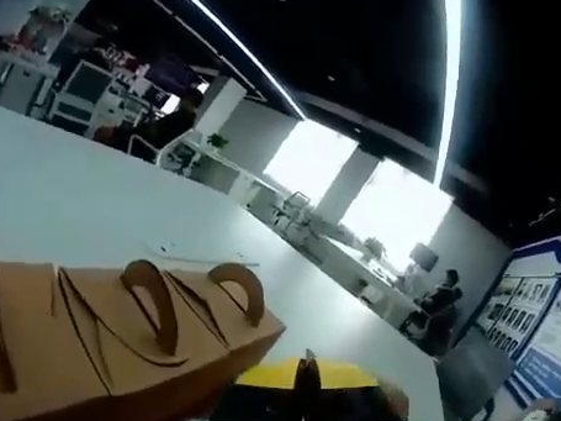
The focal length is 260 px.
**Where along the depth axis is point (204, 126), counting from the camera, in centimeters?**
Roughly 580.5 cm.

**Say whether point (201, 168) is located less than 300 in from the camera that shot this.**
Yes.

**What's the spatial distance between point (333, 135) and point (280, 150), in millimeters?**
Roughly 1211 mm.

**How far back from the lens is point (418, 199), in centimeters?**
Roughly 439.2 cm.

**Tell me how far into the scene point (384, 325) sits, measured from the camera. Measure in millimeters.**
Roughly 777 mm.

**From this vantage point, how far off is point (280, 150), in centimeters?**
Roughly 573.8 cm.

